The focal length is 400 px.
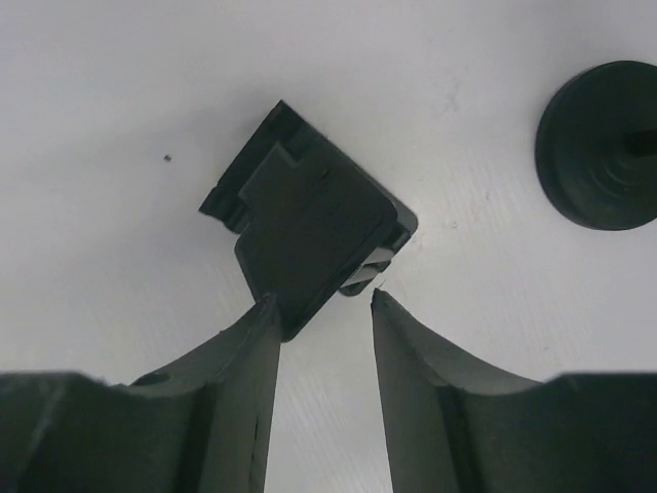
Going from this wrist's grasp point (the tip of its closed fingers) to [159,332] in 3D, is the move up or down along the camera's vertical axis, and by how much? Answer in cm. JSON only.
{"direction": "down", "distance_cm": 3.5}

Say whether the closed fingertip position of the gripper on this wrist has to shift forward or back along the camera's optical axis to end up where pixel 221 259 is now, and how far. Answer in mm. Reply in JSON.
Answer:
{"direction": "forward", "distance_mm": 108}

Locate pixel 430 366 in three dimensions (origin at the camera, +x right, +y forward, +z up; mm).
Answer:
(20, 79, -23)

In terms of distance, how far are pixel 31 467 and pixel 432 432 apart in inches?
2.03

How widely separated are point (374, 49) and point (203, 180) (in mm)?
136

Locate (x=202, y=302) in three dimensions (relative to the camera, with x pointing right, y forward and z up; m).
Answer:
(-0.082, 0.260, -0.033)

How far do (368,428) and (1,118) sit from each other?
1.000 feet

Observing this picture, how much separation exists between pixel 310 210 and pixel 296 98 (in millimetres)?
114

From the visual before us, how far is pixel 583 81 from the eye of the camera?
0.841 ft

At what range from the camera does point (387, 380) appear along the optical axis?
0.108 meters

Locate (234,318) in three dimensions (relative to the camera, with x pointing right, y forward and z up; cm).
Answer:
(-6.2, 26.3, -4.4)

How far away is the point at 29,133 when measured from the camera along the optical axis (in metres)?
0.240

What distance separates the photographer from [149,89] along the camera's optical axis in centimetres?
24.3

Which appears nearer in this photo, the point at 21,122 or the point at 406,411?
the point at 406,411

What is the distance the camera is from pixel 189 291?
0.847 ft

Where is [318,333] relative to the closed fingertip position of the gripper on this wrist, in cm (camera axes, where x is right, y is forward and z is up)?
(-0.6, 11.9, -3.7)

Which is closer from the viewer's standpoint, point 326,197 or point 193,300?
point 326,197

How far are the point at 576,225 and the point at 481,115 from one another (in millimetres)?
103

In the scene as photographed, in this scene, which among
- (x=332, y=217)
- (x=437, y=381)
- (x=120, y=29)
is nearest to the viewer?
(x=437, y=381)

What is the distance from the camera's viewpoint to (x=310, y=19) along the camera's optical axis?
24.8cm

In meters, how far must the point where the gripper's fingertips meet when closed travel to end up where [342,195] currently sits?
0.044

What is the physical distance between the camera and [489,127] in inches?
10.43

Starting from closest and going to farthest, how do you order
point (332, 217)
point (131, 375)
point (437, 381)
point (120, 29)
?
point (437, 381) < point (332, 217) < point (120, 29) < point (131, 375)

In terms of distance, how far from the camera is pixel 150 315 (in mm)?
257

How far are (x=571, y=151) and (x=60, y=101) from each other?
322 millimetres

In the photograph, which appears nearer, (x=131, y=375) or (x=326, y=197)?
(x=326, y=197)

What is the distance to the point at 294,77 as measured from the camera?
0.821 ft
